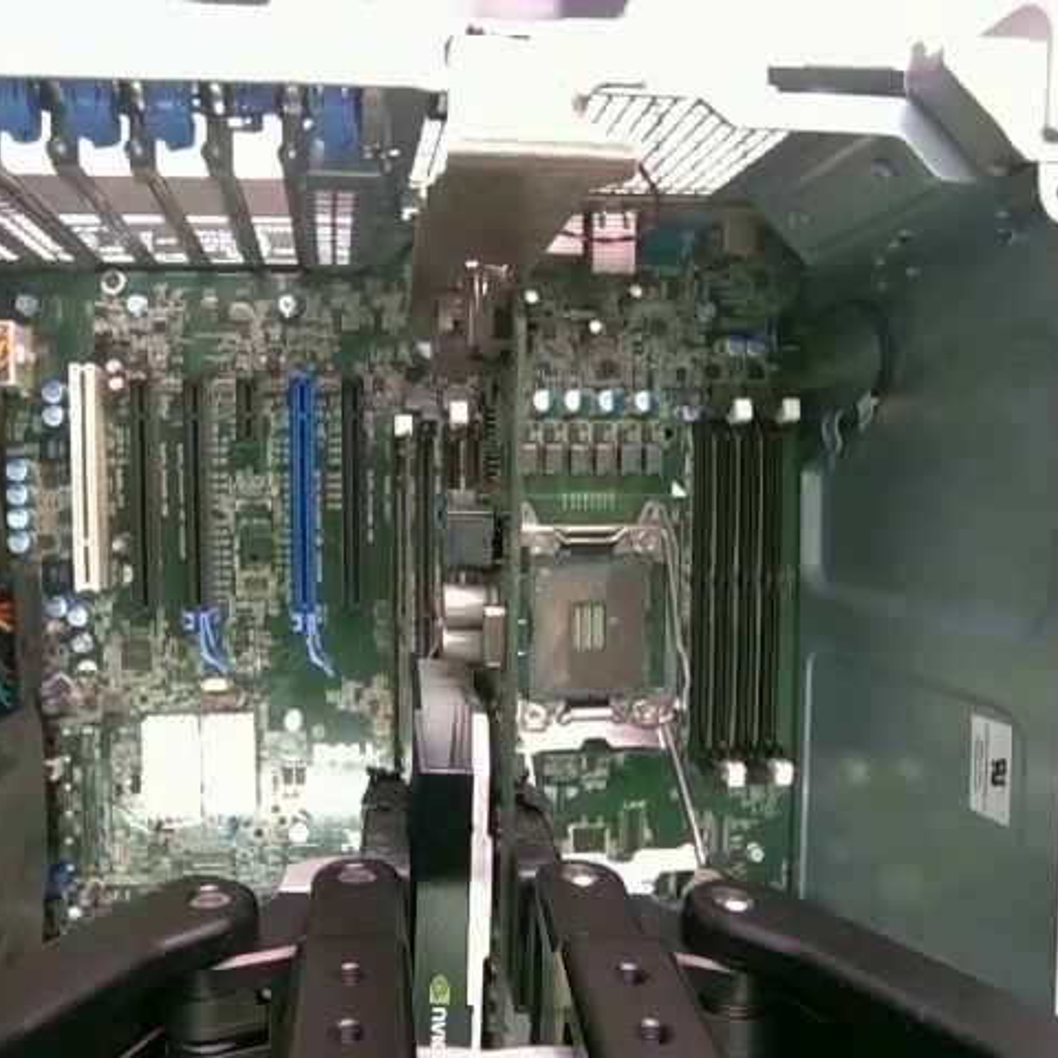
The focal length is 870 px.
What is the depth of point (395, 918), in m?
0.096
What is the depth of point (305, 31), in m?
0.192
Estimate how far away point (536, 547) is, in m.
0.352
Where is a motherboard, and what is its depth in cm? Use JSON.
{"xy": [252, 479], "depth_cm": 34.4}
